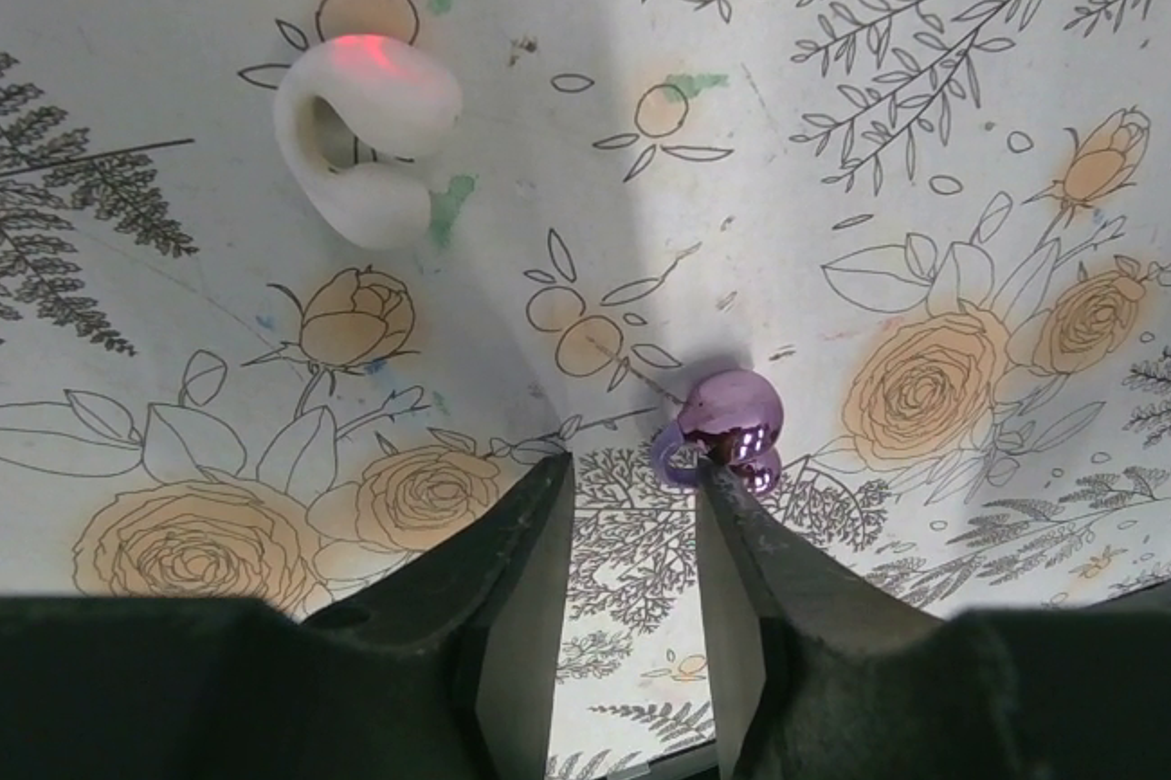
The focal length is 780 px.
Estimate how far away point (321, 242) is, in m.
0.114
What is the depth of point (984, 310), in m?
0.160
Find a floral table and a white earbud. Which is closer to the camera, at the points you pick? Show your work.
Floral table: pixel (957, 152), depth ~ 13.7 cm
White earbud: pixel (361, 134), depth ~ 9.6 cm
Compare the depths: 9.6 < 13.7
Closer: white earbud
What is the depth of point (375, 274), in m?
0.119
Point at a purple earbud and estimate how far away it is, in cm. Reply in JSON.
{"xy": [725, 417], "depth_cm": 14.4}
